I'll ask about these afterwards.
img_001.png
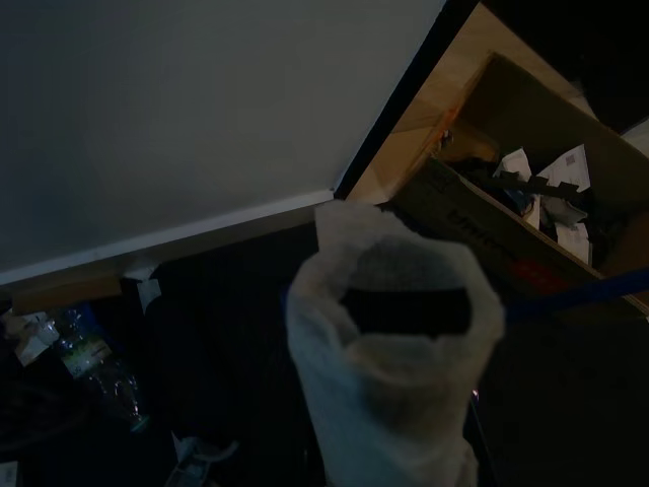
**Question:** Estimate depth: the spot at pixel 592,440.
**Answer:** 681 millimeters

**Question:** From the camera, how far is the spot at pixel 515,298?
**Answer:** 745 millimeters

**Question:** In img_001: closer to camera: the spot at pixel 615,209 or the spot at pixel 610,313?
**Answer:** the spot at pixel 610,313

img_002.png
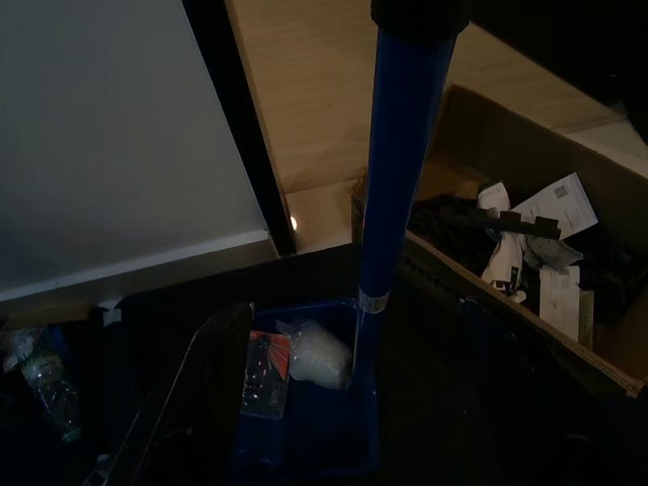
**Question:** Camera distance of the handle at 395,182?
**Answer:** 132 millimeters

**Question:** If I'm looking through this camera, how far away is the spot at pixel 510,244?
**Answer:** 615 millimeters

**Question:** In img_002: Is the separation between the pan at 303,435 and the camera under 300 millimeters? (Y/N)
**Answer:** N

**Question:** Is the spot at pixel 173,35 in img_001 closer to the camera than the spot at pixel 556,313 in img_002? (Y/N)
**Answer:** Y

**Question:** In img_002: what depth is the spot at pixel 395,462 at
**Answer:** 557 millimeters

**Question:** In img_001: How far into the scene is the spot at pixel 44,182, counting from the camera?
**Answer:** 357 millimeters

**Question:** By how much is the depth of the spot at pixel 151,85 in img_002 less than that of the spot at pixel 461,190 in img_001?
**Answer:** 238 millimeters

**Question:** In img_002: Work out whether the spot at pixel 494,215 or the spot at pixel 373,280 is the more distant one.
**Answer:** the spot at pixel 494,215

